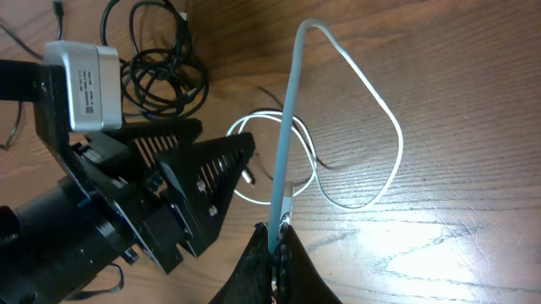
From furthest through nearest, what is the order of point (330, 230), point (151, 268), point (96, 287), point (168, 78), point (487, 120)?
1. point (96, 287)
2. point (151, 268)
3. point (168, 78)
4. point (330, 230)
5. point (487, 120)

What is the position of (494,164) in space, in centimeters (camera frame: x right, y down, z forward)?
(18.9, 1.2, 22.7)

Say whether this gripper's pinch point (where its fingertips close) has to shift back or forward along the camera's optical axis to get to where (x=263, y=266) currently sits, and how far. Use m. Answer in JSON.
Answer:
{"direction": "back", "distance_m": 0.029}

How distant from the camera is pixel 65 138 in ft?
0.428

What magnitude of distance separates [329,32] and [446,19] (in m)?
0.092

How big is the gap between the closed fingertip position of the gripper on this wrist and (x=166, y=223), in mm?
77

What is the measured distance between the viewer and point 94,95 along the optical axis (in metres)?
0.133

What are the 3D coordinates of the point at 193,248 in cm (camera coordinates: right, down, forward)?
(-4.4, 5.8, 16.2)

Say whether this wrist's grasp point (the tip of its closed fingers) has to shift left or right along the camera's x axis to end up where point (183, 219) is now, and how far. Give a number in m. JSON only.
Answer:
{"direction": "left", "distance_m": 0.046}

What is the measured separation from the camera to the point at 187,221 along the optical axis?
0.500 ft

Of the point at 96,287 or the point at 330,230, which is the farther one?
the point at 96,287

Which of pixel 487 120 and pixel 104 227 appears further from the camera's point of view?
pixel 487 120

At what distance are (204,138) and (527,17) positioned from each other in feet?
1.046

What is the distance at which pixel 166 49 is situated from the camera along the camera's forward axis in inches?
12.84

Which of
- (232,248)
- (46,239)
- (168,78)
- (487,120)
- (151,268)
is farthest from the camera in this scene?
(151,268)

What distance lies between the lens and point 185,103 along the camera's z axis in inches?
12.49

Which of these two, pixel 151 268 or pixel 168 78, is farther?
pixel 151 268

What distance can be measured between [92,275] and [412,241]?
0.890 feet

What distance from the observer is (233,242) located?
1.240 feet

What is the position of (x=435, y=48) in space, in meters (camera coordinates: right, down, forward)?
(0.137, -0.083, 0.222)

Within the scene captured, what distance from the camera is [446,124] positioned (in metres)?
0.233

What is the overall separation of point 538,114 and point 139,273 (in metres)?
0.586

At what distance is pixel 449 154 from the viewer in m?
0.238

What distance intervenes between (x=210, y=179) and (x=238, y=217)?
0.200 meters

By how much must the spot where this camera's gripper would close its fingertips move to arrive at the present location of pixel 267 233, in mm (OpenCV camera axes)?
(0, -9, -10)

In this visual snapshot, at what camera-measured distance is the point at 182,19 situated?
29.4 cm

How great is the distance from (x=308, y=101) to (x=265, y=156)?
0.082 m
